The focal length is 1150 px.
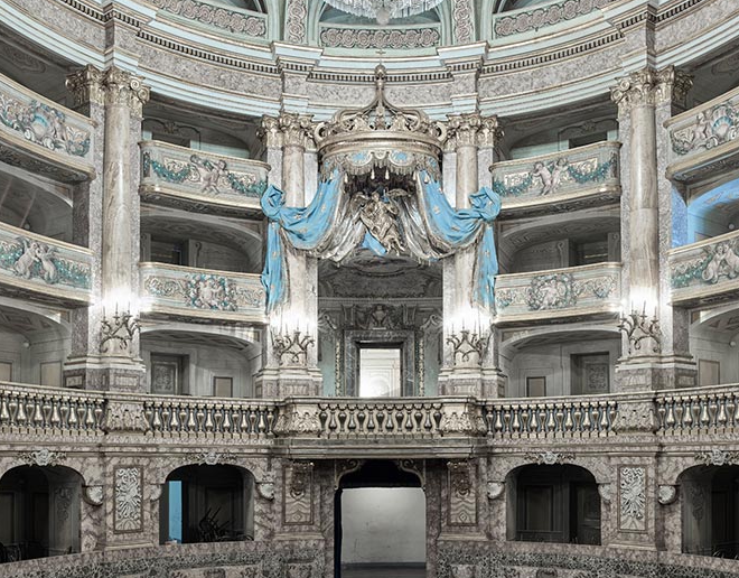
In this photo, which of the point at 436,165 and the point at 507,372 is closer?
the point at 436,165

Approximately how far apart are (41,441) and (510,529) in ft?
29.4

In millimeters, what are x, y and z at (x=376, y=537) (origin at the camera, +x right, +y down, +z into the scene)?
(186, 6159, 29189)

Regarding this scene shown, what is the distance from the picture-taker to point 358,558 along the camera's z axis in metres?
29.1

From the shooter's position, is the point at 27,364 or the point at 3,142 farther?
the point at 27,364

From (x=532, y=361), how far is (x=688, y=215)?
19.7 feet

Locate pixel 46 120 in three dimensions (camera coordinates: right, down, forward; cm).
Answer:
(-558, -291, 1973)

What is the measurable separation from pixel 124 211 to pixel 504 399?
794cm

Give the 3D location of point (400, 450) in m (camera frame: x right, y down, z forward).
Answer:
(0.57, 2.97, 21.46)

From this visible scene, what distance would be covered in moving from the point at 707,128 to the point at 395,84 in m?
6.91

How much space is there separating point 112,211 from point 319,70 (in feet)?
18.6

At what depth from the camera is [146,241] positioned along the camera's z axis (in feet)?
82.2

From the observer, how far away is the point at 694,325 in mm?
21414

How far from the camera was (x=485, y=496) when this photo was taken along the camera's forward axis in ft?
72.2

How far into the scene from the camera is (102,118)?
2120 centimetres

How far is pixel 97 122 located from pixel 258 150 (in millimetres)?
4355

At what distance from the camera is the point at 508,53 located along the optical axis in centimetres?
2346

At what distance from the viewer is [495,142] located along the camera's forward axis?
23.8 meters

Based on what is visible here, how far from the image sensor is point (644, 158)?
2104cm

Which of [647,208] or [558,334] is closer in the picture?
[647,208]

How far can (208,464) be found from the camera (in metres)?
22.9
